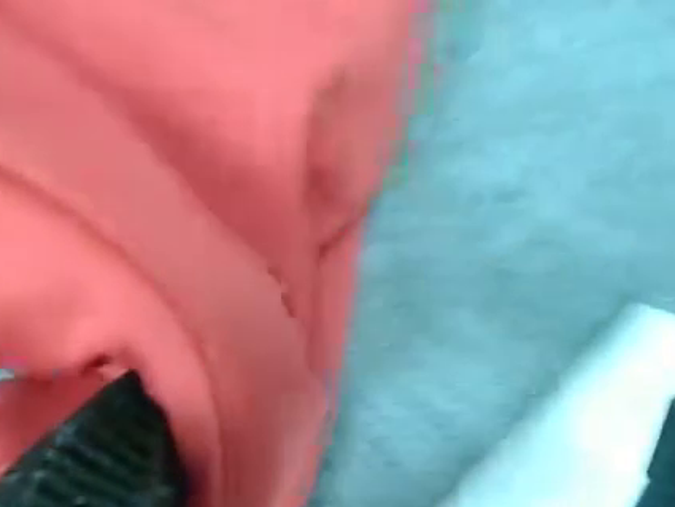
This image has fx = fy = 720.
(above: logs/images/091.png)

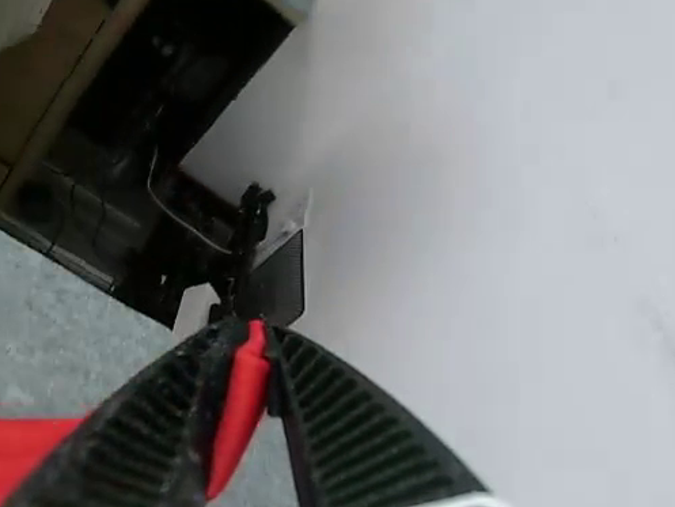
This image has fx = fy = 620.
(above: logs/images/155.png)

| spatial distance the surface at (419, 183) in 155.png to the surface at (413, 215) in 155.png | 6 centimetres. |
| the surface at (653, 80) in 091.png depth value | 17 centimetres. |
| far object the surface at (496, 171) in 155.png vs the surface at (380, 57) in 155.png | The surface at (380, 57) in 155.png. |
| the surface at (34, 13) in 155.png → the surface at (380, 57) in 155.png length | 62 centimetres. |
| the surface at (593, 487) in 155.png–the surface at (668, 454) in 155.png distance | 7 centimetres. |
